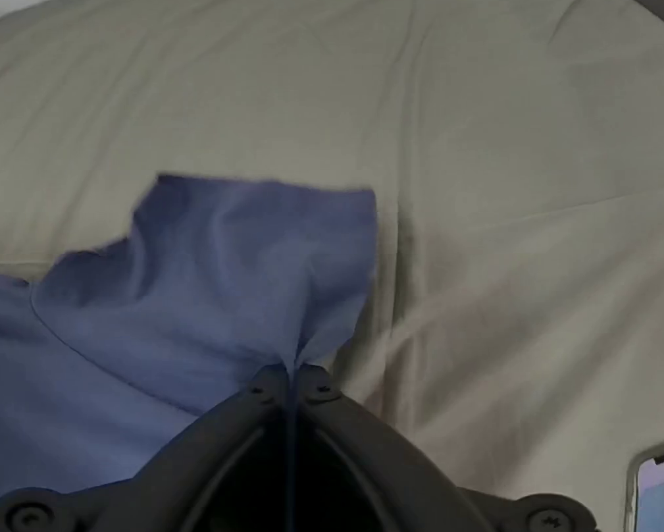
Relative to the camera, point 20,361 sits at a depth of 18.2 cm.
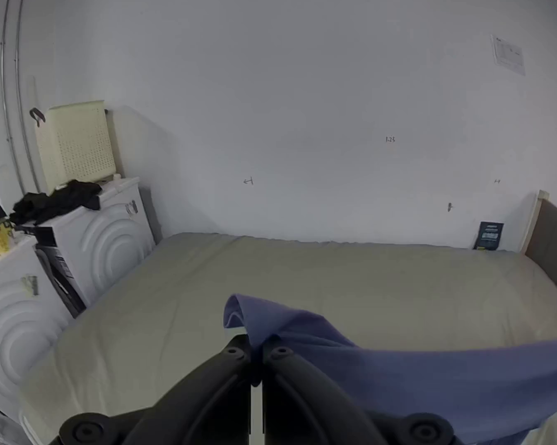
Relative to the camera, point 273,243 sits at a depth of 105.5 cm.
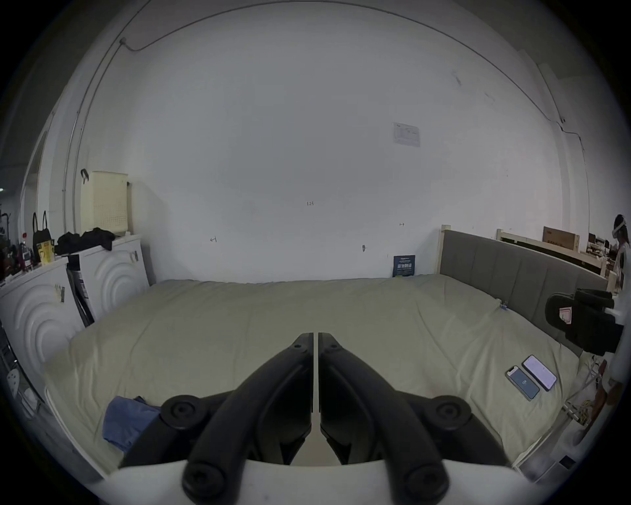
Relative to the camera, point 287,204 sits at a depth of 109.0 cm.
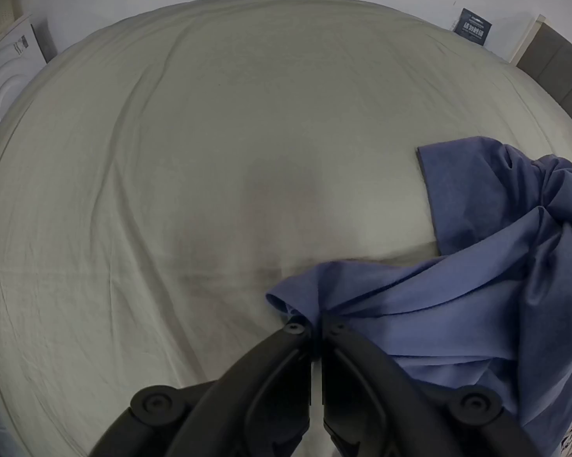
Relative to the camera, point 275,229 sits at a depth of 11.9 cm.
